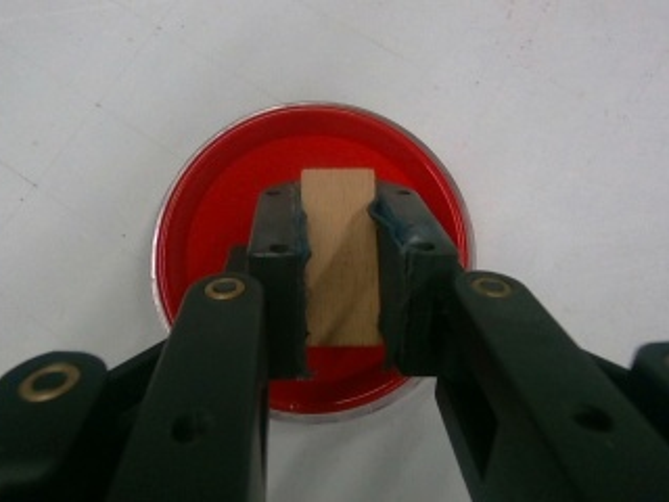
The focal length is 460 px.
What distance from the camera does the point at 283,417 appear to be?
11.6 cm

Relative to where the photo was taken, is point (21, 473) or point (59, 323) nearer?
point (21, 473)

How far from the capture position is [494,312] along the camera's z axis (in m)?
0.072

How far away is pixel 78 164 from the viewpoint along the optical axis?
12.9cm

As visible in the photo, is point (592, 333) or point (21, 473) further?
point (592, 333)

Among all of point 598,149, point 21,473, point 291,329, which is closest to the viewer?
point 21,473

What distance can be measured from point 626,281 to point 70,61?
17.3 centimetres

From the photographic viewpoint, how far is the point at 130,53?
135 millimetres

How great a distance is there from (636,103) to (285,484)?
0.143 meters

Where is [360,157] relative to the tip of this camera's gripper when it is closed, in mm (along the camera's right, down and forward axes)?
(7, -19, 9)

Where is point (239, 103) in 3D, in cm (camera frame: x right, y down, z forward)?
(-2.8, -4.4, 13.3)

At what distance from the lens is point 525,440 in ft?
0.179

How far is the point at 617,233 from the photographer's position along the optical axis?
127 mm

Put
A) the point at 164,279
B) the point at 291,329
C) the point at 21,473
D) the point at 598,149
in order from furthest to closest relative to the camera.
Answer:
the point at 598,149, the point at 164,279, the point at 291,329, the point at 21,473

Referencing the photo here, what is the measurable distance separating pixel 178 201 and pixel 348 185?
0.145 feet

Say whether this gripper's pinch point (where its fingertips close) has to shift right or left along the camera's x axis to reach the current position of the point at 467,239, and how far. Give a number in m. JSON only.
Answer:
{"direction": "right", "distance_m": 0.033}

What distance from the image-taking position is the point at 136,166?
129mm

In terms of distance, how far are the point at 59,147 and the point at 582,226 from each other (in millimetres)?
151

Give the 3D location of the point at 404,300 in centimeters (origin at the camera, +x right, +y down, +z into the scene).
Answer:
(1.3, 0.9, 8.3)

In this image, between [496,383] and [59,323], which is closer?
[496,383]

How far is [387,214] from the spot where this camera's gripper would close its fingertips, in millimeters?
18

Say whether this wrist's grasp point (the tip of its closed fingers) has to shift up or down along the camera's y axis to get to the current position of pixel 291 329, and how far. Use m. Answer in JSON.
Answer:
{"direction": "down", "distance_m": 0.019}

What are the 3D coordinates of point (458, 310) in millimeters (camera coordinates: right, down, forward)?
(21, 10, 76)

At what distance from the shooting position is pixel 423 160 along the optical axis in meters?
0.115

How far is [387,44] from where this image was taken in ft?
0.446

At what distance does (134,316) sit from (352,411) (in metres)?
0.064
